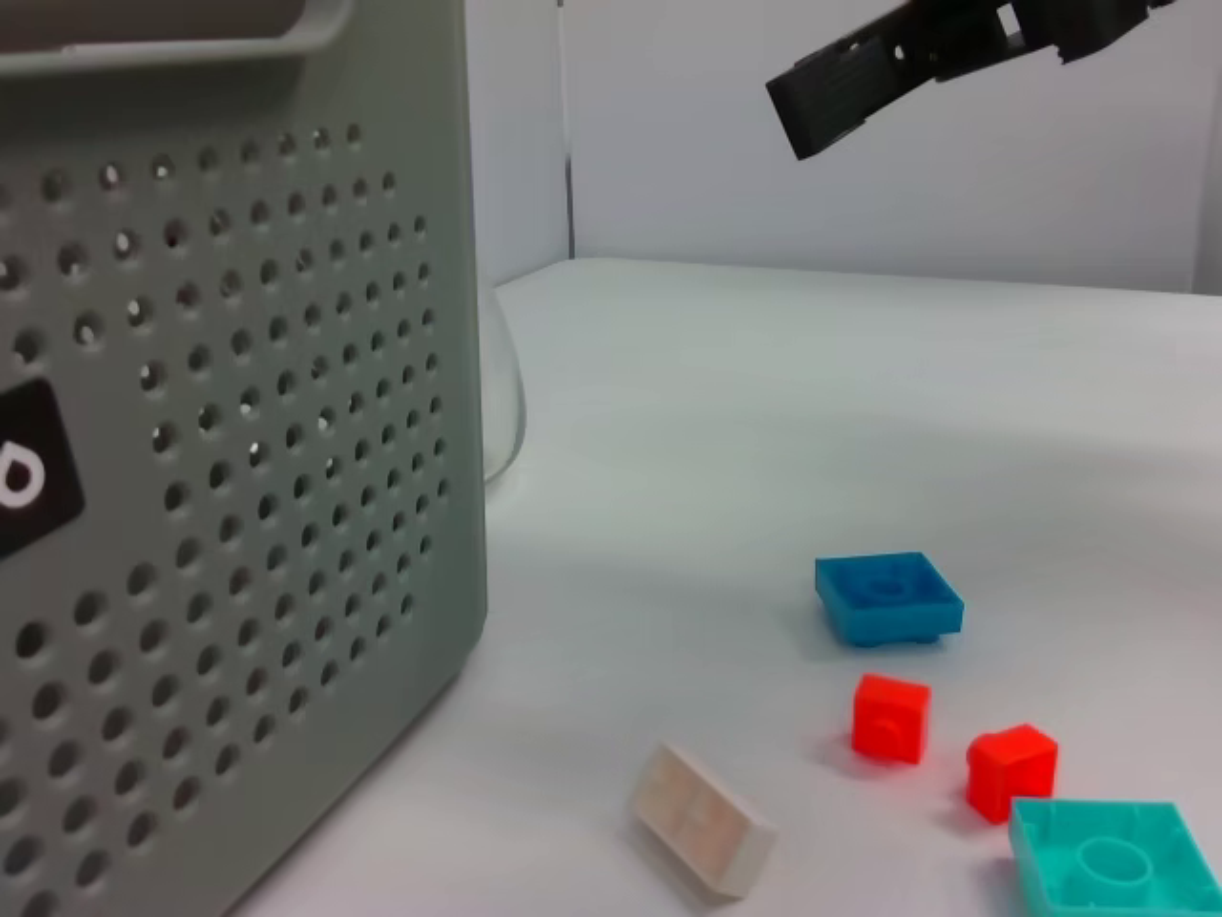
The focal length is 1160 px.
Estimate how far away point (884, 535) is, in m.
0.382
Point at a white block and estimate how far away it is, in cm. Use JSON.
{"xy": [701, 822], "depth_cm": 23.5}
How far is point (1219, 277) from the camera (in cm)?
69.1
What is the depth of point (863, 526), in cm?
38.9
